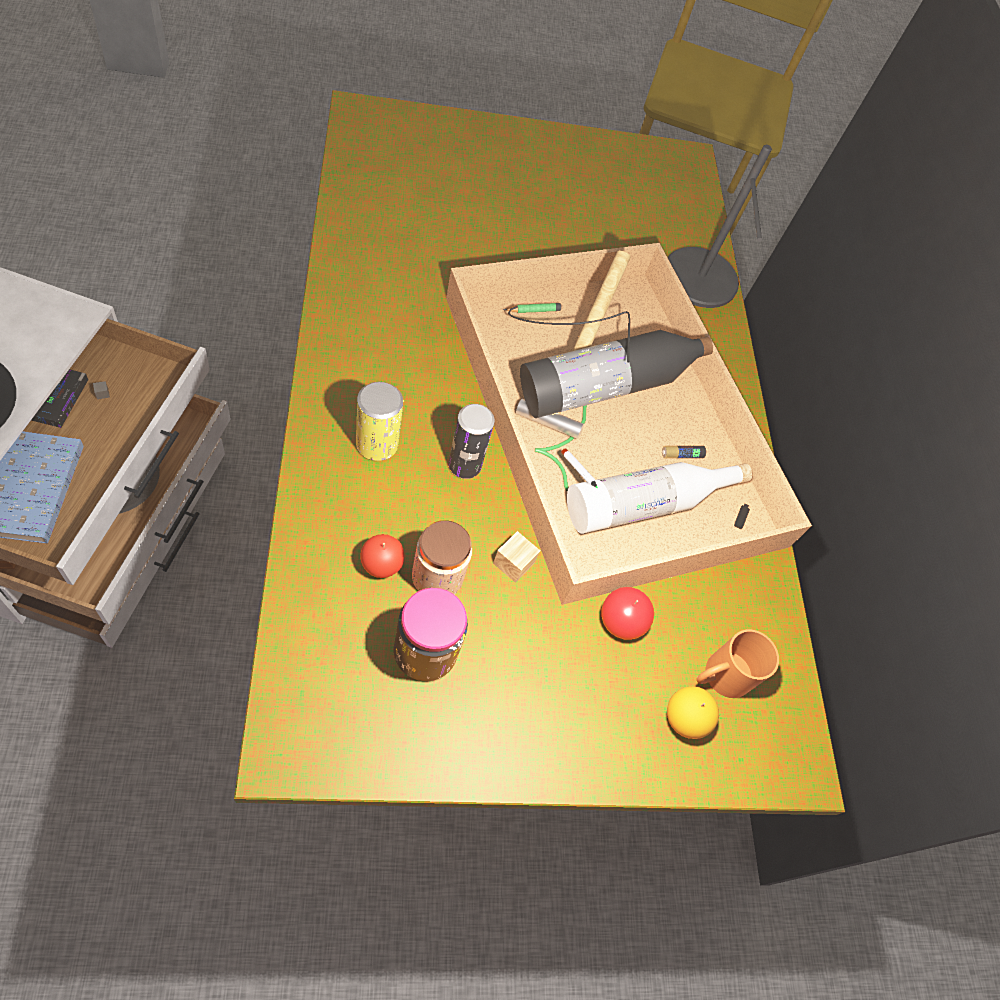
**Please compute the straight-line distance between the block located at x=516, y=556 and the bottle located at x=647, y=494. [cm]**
22 cm.

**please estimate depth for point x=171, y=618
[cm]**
204 cm.

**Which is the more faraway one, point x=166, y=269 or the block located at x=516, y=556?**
Point x=166, y=269.

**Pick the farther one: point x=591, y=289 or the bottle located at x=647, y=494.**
Point x=591, y=289.

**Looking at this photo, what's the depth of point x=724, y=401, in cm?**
145 cm.

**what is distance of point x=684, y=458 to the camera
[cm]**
142 cm.

